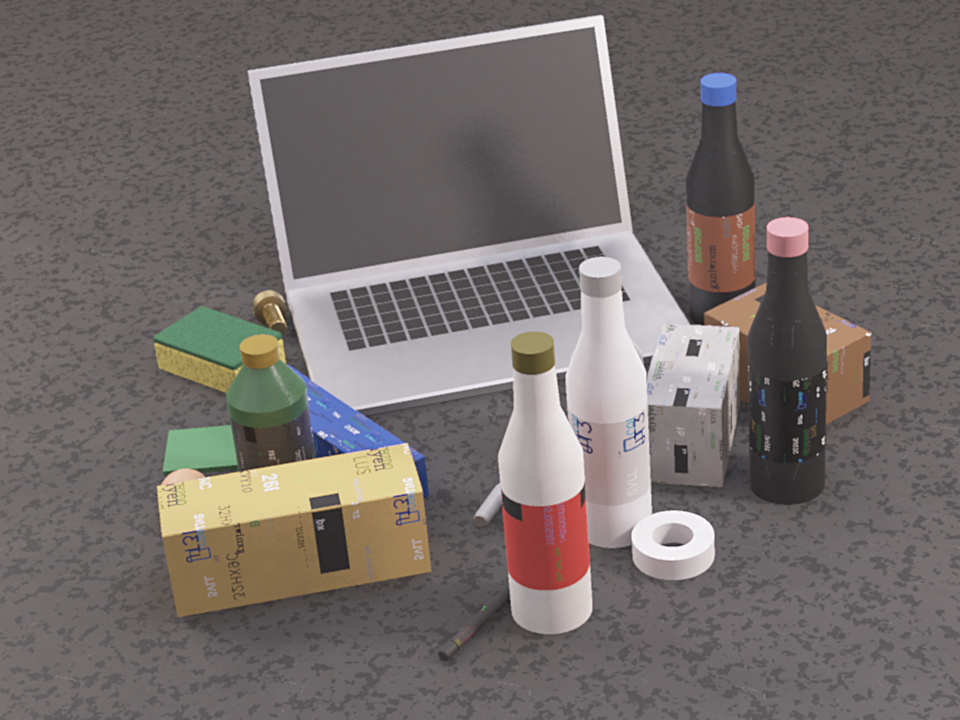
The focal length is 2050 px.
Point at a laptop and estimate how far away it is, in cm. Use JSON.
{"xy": [449, 209], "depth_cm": 196.0}
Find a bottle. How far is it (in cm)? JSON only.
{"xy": [787, 376], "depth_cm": 154.9}
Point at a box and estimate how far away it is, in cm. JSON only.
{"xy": [692, 404], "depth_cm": 160.5}
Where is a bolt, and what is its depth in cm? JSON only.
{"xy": [270, 310], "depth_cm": 189.4}
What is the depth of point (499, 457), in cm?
144.9
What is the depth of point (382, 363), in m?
1.82
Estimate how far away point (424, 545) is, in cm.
155.8
